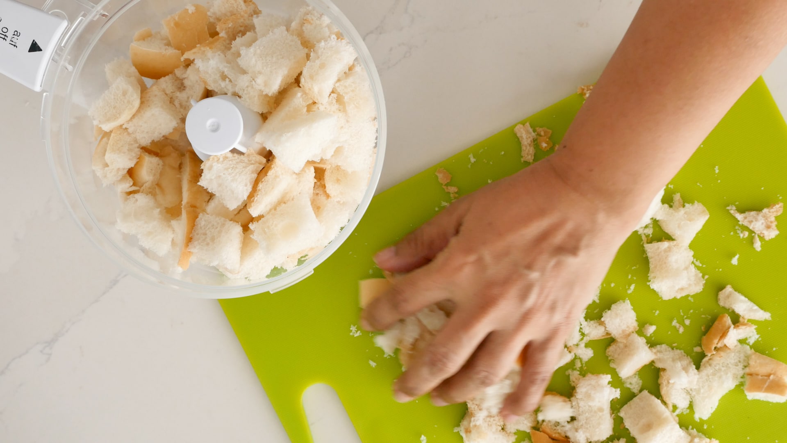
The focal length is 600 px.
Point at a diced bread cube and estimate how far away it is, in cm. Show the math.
Position in the image: (190, 202)
Edge pixels: (186, 269), (194, 152)
Apparent size = sqrt((194 - 186)^2 + (269 - 152)^2) = 117 px
Physical size: about 5.9 cm
Depth = focal length * physical size / apparent size = 600 * 5.9 / 117 = 30.3 cm
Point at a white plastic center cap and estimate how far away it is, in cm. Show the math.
Position in the image: (221, 126)
Edge pixels: (186, 131), (261, 120)
Apparent size = sqrt((261 - 186)^2 + (131 - 120)^2) = 76 px
Physical size: about 3.6 cm
Depth = focal length * physical size / apparent size = 600 * 3.6 / 76 = 28.4 cm
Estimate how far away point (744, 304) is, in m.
0.36
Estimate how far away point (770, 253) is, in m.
0.37
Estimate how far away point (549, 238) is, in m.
0.30
